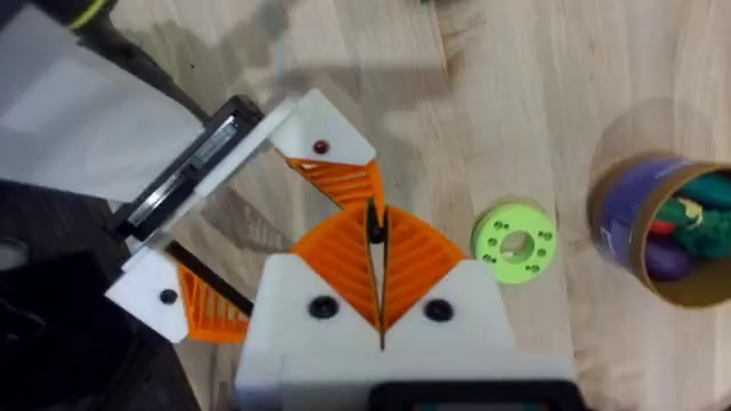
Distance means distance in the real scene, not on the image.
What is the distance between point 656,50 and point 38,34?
19.71 inches

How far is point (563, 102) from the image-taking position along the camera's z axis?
428 millimetres

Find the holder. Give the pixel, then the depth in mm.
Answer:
[323,135], 238 mm

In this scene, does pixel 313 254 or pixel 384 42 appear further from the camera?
pixel 384 42

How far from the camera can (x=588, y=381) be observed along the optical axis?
0.530m

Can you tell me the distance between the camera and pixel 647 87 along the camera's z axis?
0.432 metres

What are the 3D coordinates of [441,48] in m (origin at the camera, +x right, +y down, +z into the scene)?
(0.068, -0.145, 0.402)

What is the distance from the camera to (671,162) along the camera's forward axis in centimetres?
39.2

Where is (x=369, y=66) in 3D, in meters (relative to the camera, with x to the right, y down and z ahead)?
(-0.001, -0.127, 0.400)

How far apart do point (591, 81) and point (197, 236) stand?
43.3 cm

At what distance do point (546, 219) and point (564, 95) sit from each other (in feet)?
0.424

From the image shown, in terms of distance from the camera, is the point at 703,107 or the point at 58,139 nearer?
the point at 58,139

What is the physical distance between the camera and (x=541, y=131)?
0.434 metres

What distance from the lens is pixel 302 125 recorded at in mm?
234

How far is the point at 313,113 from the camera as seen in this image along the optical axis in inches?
9.20

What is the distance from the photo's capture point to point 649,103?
1.434 ft

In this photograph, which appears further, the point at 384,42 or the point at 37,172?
the point at 384,42

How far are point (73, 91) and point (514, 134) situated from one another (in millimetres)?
383
